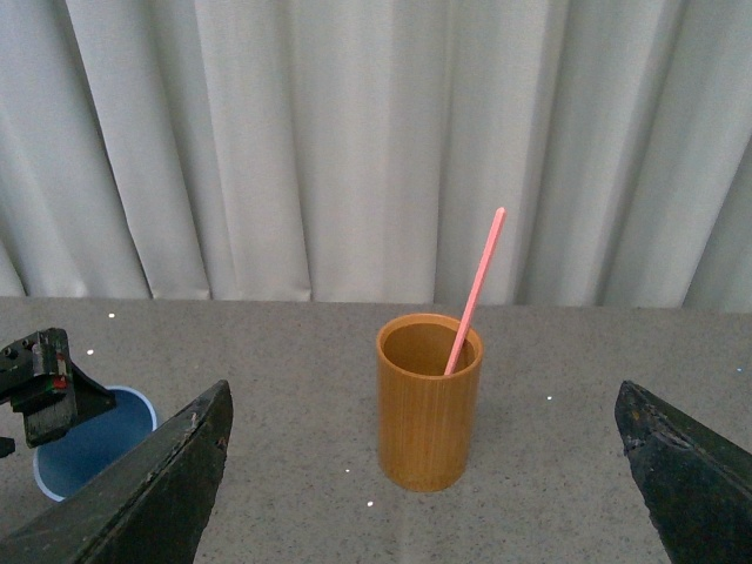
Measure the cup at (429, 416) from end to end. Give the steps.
Physical span ≈ 14.8 cm
Edges: (429, 314), (429, 490)
Apparent span = 490 - 314 = 176 px
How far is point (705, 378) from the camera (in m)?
0.517
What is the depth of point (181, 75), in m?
0.529
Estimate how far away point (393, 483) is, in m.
0.404
